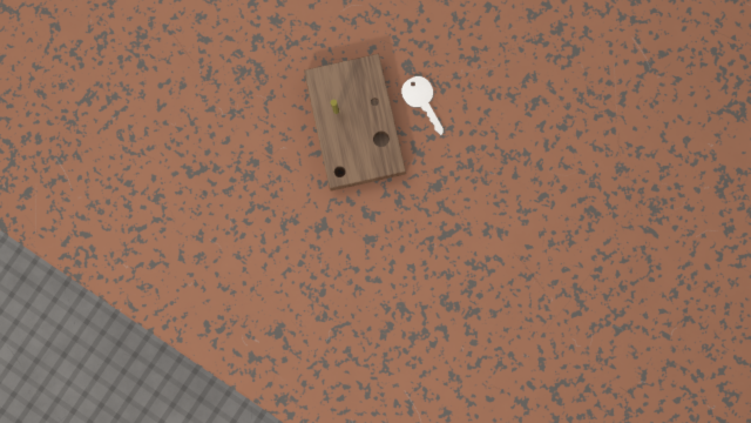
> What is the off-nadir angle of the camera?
around 6 degrees
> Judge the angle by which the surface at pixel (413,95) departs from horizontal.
around 0 degrees
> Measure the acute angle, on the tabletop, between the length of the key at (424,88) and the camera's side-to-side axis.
around 61 degrees
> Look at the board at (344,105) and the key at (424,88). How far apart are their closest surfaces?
around 1.1cm
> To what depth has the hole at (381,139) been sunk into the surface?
around 1.1cm
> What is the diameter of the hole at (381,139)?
around 1.2cm
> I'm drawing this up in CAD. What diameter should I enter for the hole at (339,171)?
around 0.9cm
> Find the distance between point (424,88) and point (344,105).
around 6.3cm
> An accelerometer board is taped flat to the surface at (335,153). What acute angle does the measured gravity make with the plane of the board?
around 90 degrees
